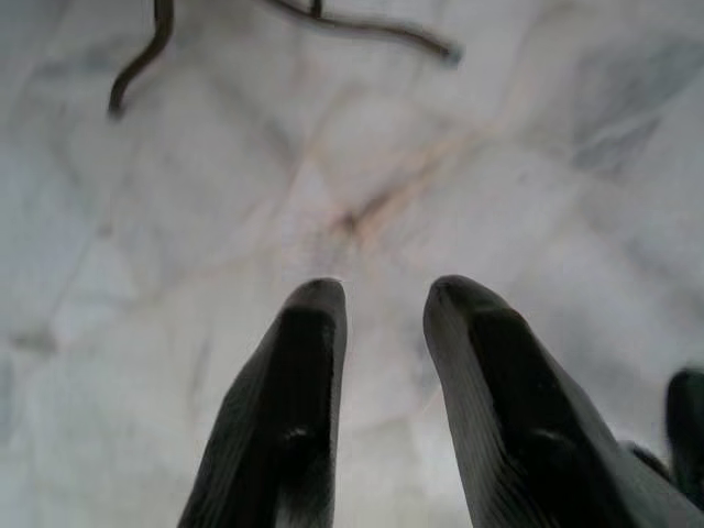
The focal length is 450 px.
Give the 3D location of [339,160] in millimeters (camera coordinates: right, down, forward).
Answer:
(-30, -181, 782)

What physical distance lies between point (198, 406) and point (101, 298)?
0.279m

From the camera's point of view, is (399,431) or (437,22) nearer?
(399,431)

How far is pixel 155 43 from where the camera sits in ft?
2.295

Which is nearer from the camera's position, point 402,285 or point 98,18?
point 402,285

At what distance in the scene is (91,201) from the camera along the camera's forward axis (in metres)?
0.862

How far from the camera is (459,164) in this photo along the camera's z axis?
2.416 ft

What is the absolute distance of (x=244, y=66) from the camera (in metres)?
0.842

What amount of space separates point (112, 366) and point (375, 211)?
0.559 m

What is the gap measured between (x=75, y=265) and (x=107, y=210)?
122 mm

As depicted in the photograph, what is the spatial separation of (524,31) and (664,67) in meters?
0.250

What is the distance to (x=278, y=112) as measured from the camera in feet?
2.685

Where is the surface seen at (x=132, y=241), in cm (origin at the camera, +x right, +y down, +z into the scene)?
(-42.1, -4.2, 83.8)

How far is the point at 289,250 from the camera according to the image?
30.32 inches

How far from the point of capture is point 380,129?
78.1 cm

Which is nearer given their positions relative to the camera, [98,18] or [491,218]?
[491,218]

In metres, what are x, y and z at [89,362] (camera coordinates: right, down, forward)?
(-0.497, 0.184, 0.829)

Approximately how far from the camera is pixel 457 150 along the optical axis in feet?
2.452

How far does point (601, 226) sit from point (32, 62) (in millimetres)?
1138

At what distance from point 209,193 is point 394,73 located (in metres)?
0.399

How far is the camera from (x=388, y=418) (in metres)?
0.670
